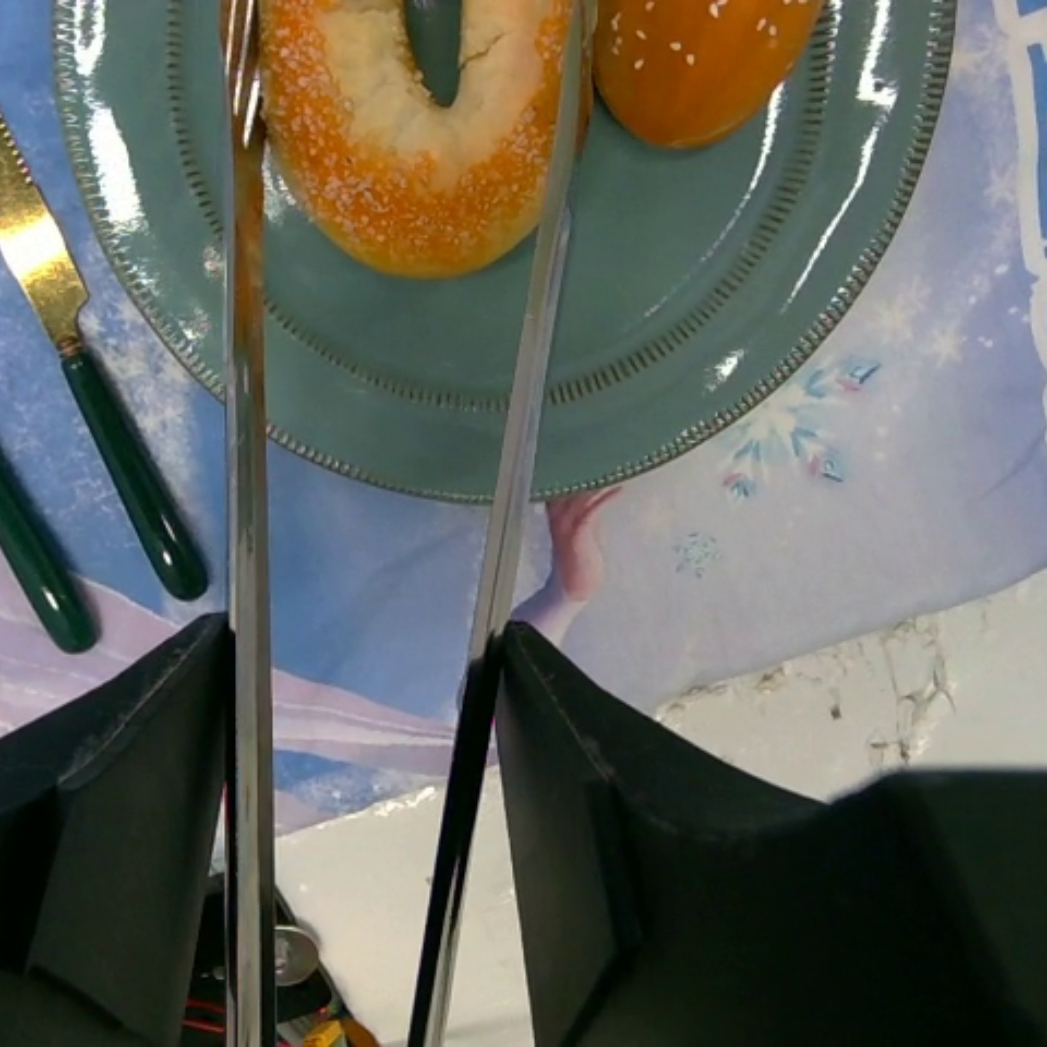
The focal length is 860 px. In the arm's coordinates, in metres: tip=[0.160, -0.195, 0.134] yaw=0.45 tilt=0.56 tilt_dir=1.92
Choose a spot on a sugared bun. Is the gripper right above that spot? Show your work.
Sugared bun: pixel (419, 186)
Going straight down, the gripper lands at: (358, 481)
Error right in the image: about 0.013 m
Error up in the image: about 0.077 m
Image right, in the arm's axes = (cos(yaw), sin(yaw)) = (cos(0.45), sin(0.45)) = (0.900, 0.435)
Image up, in the arm's axes = (-sin(yaw), cos(yaw)) = (-0.435, 0.900)
Move = error right * image right + error up * image up = 0.013 * (0.900, 0.435) + 0.077 * (-0.435, 0.900) = (-0.022, 0.075) m
Target = tip + move = (0.160, -0.195) + (-0.022, 0.075) = (0.138, -0.120) m
Distance to move = sqrt((-0.022)^2 + 0.075^2) = 0.078 m
Lined up (within 0.02 m)? 0.078 >= 0.02, so no
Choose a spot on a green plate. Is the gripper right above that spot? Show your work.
Green plate: pixel (725, 256)
Going straight down, the gripper lands at: (358, 481)
Error right in the image: about 0.102 m
Error up in the image: about 0.063 m
Image right, in the arm's axes = (cos(yaw), sin(yaw)) = (cos(0.45), sin(0.45)) = (0.900, 0.435)
Image up, in the arm's axes = (-sin(yaw), cos(yaw)) = (-0.435, 0.900)
Move = error right * image right + error up * image up = 0.102 * (0.900, 0.435) + 0.063 * (-0.435, 0.900) = (0.064, 0.101) m
Target = tip + move = (0.160, -0.195) + (0.064, 0.101) = (0.224, -0.094) m
Distance to move = sqrt(0.064^2 + 0.101^2) = 0.120 m
Lined up (within 0.02 m)? 0.120 >= 0.02, so no
